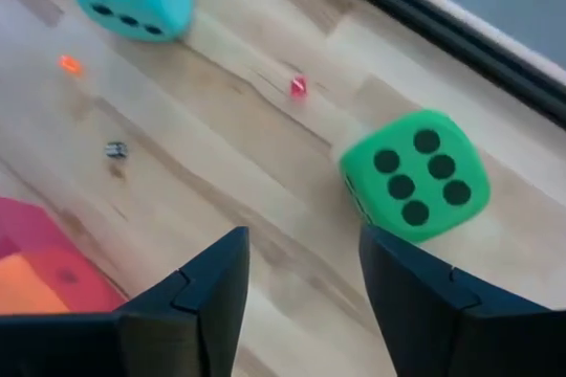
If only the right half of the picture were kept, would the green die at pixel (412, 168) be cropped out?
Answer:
No.
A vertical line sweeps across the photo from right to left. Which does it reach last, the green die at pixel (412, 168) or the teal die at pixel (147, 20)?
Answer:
The teal die.
